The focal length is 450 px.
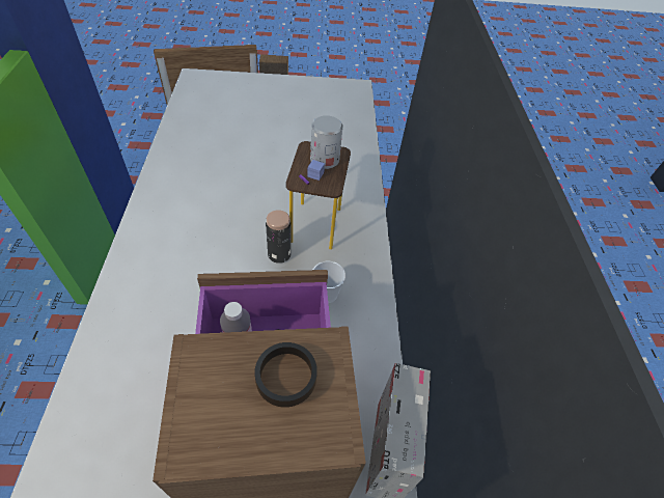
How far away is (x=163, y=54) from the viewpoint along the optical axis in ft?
6.018

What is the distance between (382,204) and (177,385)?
866 millimetres

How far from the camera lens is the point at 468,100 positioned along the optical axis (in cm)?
119.2

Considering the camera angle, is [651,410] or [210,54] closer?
[651,410]

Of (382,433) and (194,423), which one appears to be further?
(382,433)

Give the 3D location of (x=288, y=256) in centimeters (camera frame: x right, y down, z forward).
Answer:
(-11.5, 2.1, 118.8)

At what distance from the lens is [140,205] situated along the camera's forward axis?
128.7 centimetres

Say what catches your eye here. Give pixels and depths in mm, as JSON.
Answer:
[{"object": "can", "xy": [326, 140], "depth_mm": 1043}, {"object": "jar", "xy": [278, 236], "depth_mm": 1099}, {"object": "cube", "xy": [315, 169], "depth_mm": 1065}]

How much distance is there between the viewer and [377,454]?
796 millimetres

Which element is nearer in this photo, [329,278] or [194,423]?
[194,423]

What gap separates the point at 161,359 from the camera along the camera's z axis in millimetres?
1000

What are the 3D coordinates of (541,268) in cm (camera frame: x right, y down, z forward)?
(37.0, 3.4, 78.8)

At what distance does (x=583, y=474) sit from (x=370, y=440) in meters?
0.401

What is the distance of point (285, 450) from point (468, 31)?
1.144 metres

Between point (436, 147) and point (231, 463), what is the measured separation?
118.4 cm

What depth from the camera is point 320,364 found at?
69.0 cm

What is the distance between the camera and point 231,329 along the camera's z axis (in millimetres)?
784

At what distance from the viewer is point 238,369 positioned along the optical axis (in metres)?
0.676
